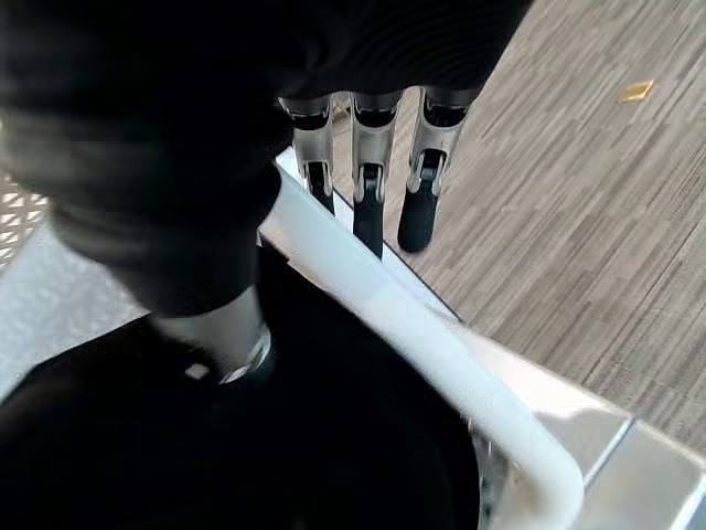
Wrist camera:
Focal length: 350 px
Checking: how far is the spot at column 158, row 301 from the spot at column 171, row 327, in centimeters? Leave out the unit.
1.0
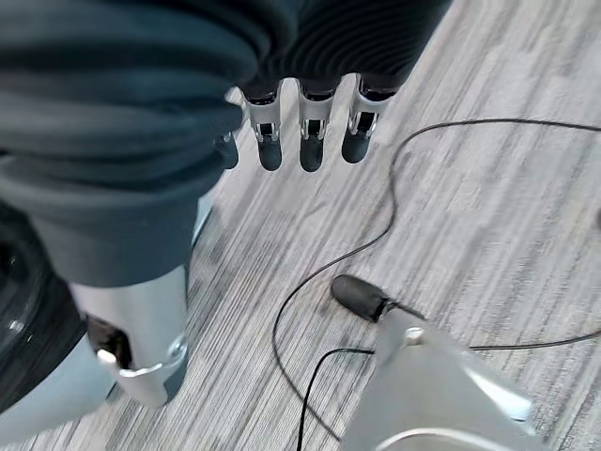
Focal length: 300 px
Checking: how far is the spot at column 100, row 321 from the spot at column 263, row 33, in centimeters? Leave out the unit.
7.0
